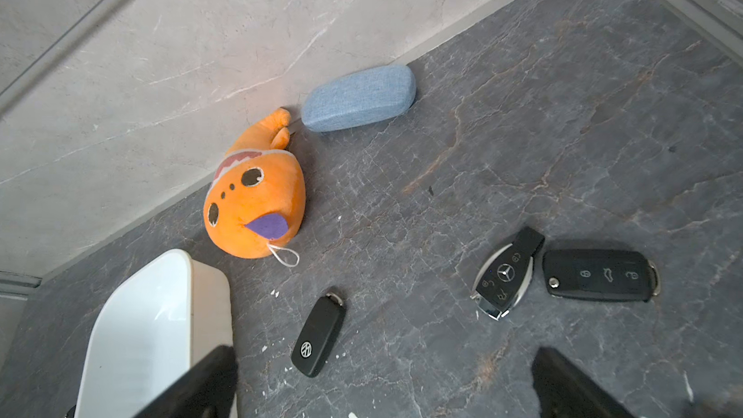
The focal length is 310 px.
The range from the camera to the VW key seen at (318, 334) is 11.2 in.
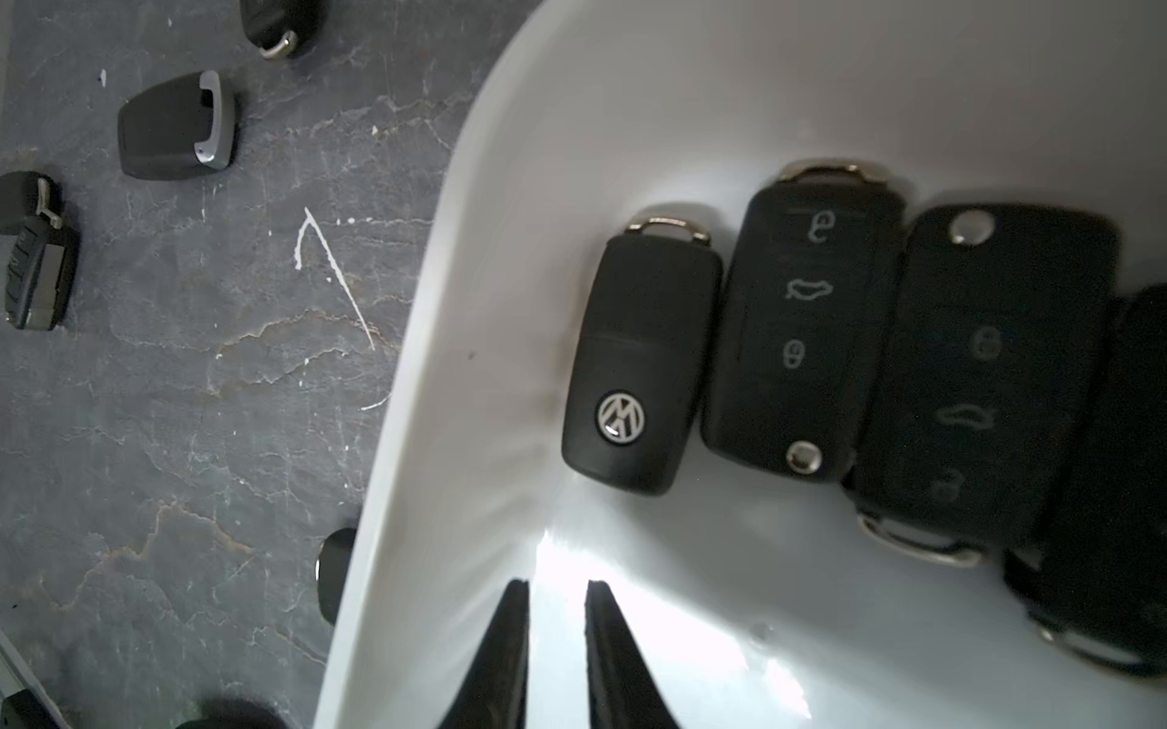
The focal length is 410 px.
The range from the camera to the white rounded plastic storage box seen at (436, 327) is 2.9 in.
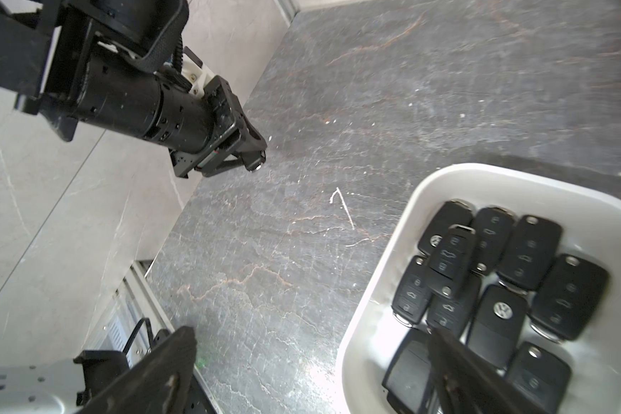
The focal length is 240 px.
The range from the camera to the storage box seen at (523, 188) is 8.3 in.
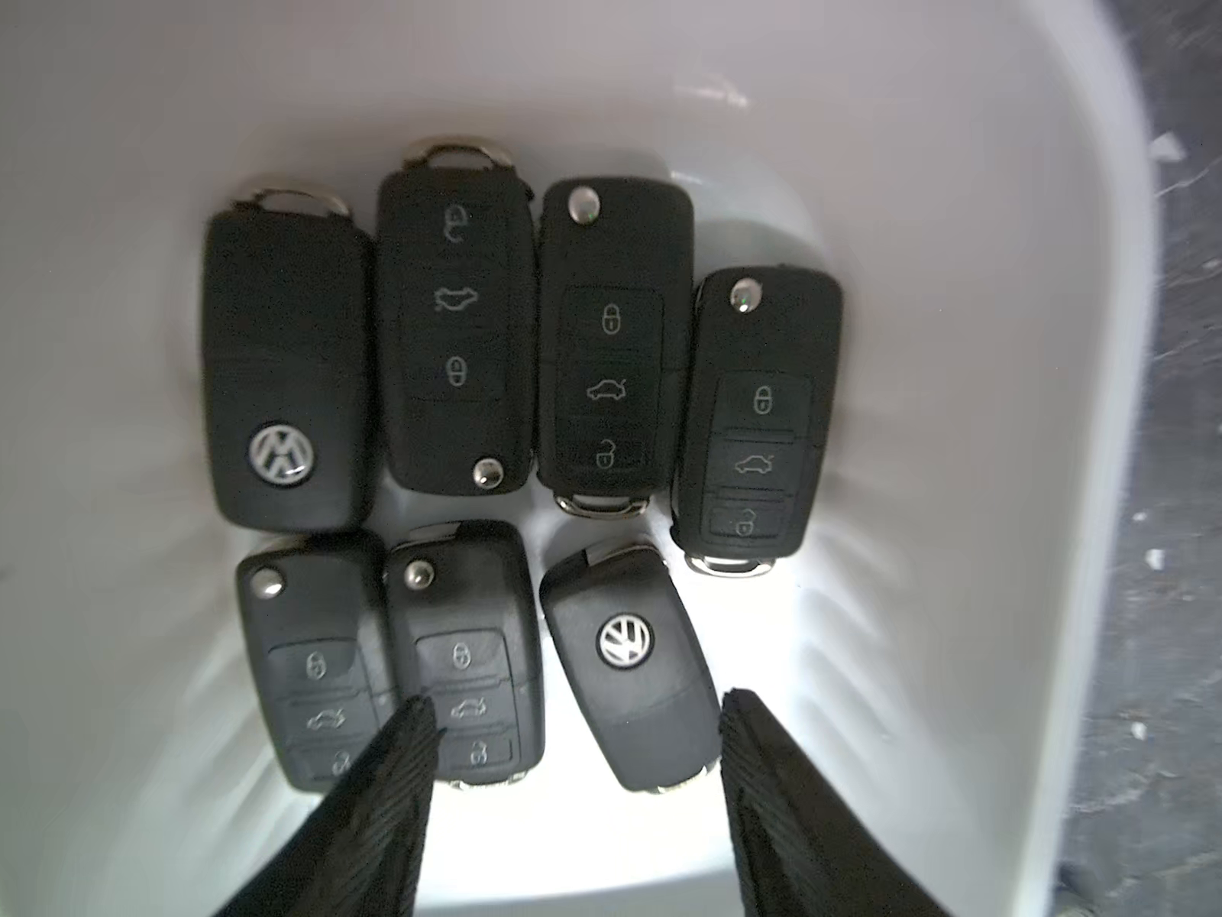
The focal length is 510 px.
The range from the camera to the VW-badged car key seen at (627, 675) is 4.8 in.
